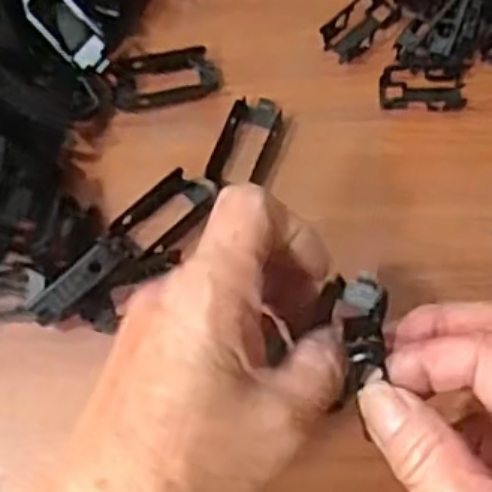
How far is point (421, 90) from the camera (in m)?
0.39
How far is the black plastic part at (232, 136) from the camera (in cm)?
38.6
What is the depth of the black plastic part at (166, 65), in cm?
39.3
